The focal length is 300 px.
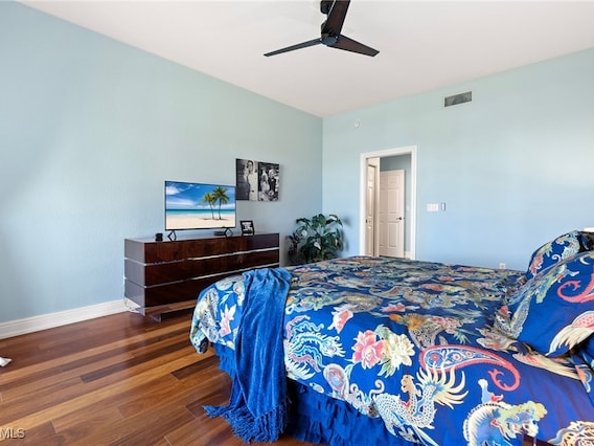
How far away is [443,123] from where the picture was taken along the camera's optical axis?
4422 mm

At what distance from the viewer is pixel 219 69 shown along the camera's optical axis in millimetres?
3778

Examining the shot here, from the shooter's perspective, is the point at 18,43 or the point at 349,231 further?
the point at 349,231

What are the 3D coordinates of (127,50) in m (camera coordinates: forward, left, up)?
(3.22, 1.84, 1.85)

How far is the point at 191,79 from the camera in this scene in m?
3.76

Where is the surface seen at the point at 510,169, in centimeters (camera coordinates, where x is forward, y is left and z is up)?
(392, -268, 68)

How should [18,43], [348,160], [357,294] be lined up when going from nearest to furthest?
[357,294]
[18,43]
[348,160]

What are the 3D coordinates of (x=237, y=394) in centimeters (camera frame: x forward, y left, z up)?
(165, 32, -93)

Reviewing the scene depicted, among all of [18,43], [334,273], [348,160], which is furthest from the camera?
[348,160]

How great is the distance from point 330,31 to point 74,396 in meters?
3.00

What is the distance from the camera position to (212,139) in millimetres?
4024

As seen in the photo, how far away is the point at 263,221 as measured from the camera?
475 centimetres

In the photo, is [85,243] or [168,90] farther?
[168,90]

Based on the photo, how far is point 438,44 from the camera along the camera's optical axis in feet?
10.7

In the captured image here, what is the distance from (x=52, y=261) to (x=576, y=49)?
5.87 m

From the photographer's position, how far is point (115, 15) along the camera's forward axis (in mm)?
2728

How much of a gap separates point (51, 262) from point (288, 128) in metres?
3.72

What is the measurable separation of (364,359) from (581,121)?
4.03m

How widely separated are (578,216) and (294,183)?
3689mm

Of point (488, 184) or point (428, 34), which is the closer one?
point (428, 34)

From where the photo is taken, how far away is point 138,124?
3.32m

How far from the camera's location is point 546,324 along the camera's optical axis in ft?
3.41

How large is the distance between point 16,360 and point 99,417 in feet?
3.78
